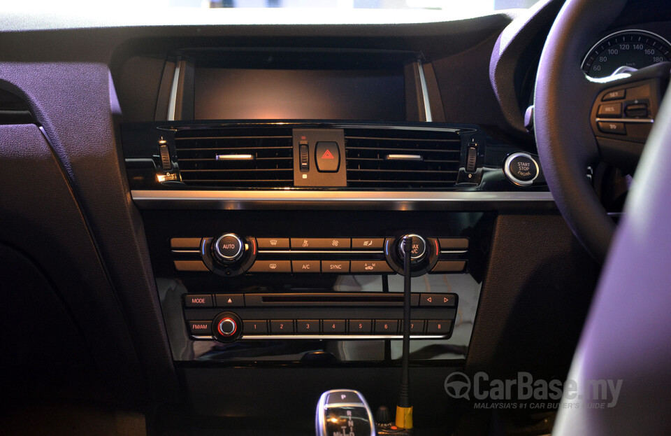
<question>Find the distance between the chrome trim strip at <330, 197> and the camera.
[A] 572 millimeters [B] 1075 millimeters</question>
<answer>A</answer>
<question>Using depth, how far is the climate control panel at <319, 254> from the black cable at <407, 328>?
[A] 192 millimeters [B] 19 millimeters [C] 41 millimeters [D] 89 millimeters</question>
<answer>D</answer>
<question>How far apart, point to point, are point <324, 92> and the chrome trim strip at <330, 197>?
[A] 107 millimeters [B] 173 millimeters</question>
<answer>A</answer>
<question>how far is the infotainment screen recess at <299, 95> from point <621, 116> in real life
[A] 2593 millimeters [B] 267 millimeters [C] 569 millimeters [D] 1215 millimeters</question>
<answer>B</answer>
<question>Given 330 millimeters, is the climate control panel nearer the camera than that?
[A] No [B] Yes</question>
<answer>A</answer>
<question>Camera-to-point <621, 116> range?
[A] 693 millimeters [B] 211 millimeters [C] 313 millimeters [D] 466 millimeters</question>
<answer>D</answer>
